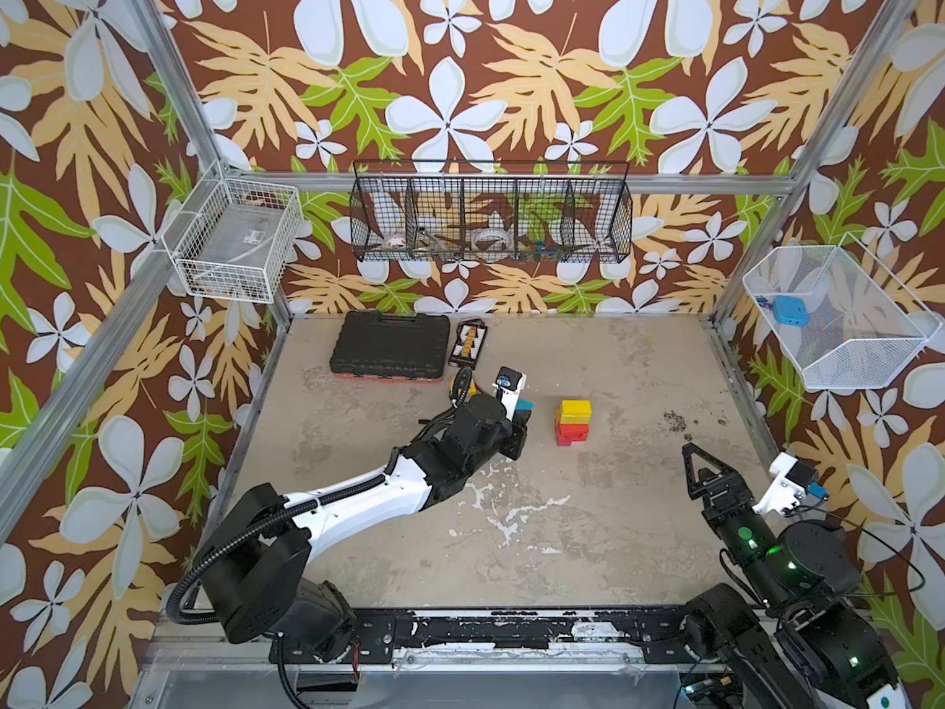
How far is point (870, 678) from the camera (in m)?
0.469
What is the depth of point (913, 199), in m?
0.701
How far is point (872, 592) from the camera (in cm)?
77.7
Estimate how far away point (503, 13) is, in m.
0.730
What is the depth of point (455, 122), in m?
0.867
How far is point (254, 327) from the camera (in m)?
1.126
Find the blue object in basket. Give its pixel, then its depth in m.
(788, 309), 0.878 m
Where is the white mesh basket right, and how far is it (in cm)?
(845, 321), 83.0 cm
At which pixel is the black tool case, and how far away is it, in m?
(377, 346), 1.105 m
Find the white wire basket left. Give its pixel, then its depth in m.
(233, 238), 0.869 m
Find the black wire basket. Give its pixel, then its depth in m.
(463, 210), 0.987 m
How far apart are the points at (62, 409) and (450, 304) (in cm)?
83.9
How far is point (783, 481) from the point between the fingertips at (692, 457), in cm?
11.6
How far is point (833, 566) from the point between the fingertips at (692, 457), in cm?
22.1
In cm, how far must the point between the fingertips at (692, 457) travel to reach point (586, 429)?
29.9
